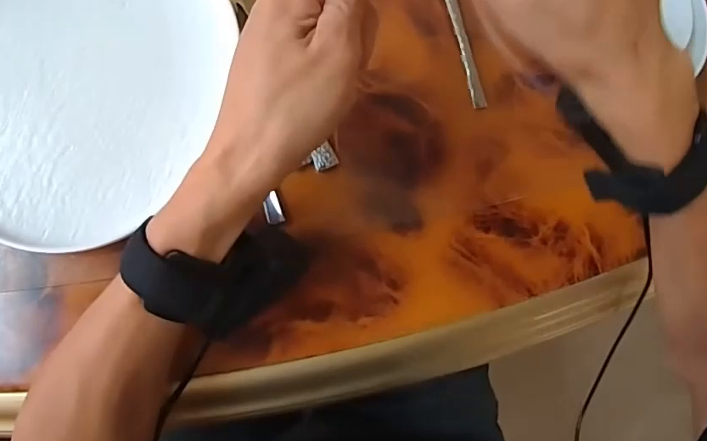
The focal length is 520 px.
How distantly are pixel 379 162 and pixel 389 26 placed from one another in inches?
3.97

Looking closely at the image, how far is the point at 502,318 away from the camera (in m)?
0.334

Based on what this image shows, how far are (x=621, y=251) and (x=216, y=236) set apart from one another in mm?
289

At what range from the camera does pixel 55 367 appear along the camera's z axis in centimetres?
23.1

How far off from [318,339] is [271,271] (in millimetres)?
72

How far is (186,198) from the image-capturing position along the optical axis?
216 mm

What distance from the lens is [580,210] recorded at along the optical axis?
0.353 metres

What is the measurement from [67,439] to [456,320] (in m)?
0.243

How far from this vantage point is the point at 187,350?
0.279 metres

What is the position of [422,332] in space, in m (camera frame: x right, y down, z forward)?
(0.044, 0.072, 0.327)

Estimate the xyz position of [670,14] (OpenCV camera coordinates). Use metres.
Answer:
(0.274, -0.164, 0.359)

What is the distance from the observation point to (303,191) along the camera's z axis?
0.329m

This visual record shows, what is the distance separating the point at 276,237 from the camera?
0.859 ft

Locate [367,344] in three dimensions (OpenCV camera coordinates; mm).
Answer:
(9, 78, 322)

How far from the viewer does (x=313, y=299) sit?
0.320 meters

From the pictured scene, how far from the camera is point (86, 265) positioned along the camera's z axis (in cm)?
29.6
